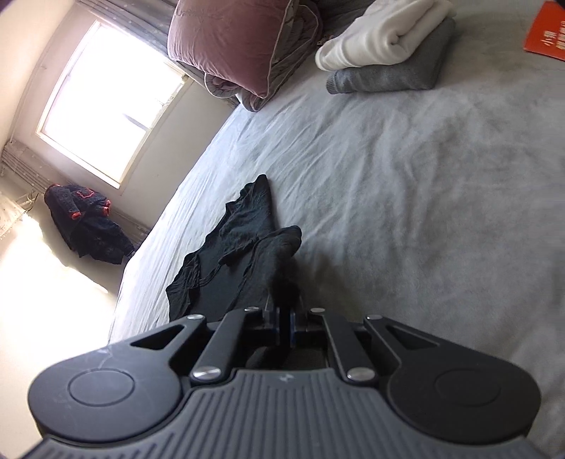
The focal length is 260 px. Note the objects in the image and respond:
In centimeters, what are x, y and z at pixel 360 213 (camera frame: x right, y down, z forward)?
(7.0, -2.0, 23.6)

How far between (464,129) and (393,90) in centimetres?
15.3

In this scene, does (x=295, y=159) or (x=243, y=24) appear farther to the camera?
(x=243, y=24)

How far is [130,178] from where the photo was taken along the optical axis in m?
2.38

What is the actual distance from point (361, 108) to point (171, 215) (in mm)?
1105

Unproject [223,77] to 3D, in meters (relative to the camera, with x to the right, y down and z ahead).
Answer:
(-0.203, -0.518, 0.739)

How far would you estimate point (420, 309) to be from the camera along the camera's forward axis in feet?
0.48

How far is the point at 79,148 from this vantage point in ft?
6.92

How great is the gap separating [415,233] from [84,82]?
3152mm

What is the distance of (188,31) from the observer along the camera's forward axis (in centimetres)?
65.3

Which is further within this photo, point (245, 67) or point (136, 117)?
point (136, 117)

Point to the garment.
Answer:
[244, 258]

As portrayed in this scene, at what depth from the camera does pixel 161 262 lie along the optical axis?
0.86 metres

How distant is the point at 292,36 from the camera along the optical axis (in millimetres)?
727

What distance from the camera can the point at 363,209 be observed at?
0.774ft

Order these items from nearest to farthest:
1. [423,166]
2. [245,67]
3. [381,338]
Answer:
1. [381,338]
2. [423,166]
3. [245,67]

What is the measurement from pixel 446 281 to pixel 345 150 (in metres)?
0.22

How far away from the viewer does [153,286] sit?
0.79 metres
